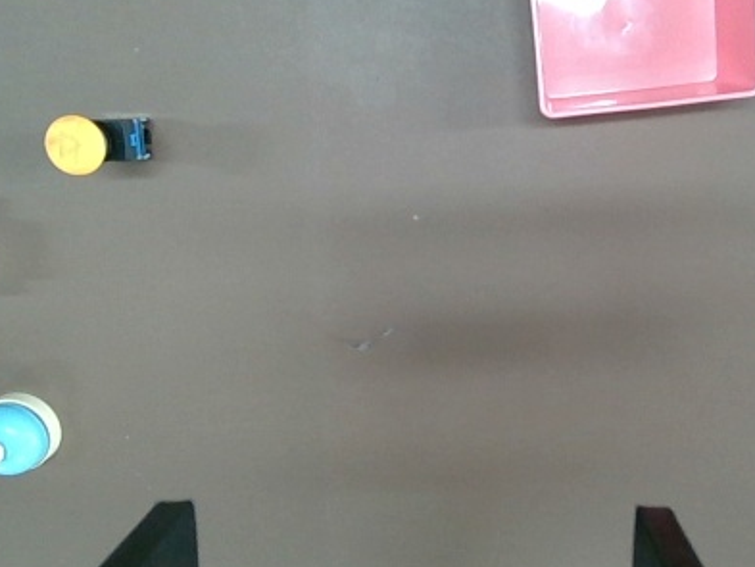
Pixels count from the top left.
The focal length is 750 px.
<question>Suppose the yellow button seen at (75, 145) and a cup placed at the exact middle of the image trade positions. Which way does the yellow button seen at (75, 145) travel, left or right?</question>
<answer>Right.</answer>
<question>If the right half of the photo were blacked out, could you still see the yellow button seen at (75, 145)?</question>
<answer>Yes.</answer>
<question>To drag the pink bin seen at (648, 12) away from the centre of the photo, which way should it be pulled, left or right?</question>
<answer>Right.</answer>
